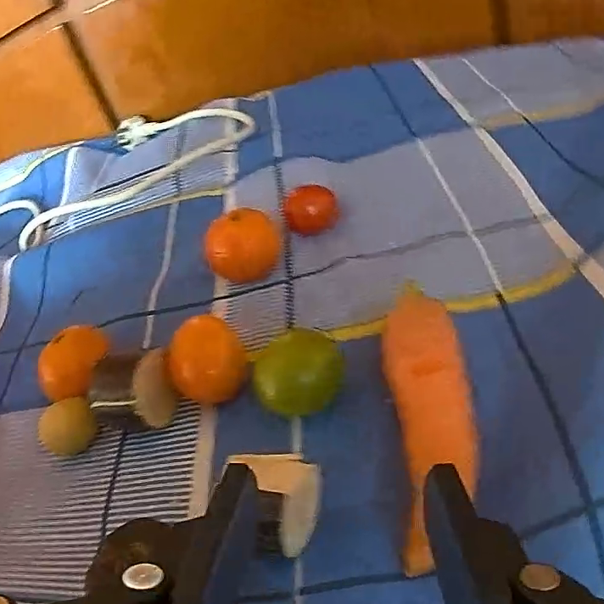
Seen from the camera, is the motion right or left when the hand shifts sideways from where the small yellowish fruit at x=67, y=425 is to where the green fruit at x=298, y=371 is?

right

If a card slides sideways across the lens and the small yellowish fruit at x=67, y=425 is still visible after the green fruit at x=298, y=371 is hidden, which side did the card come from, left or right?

right

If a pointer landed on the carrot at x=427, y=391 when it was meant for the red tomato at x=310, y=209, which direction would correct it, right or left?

left

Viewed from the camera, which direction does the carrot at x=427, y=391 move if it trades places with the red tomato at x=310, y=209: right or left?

left

